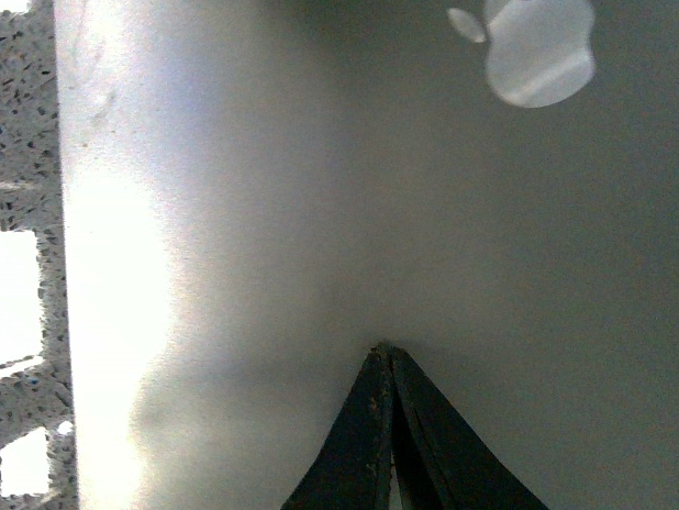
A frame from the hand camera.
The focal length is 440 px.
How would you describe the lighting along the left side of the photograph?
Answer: Very bright, with overexposed glare
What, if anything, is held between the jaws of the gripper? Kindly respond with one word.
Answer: Nothing
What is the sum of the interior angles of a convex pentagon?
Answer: 540 degrees
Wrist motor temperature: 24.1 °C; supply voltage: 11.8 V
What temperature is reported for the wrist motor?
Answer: The wrist motor temperature is reported as 24.1 °C.
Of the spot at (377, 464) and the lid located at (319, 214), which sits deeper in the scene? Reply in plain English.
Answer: As for the spot at (377, 464) and the lid located at (319, 214), the farther away is the lid located at (319, 214).
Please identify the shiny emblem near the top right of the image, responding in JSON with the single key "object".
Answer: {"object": "Apple logo"}
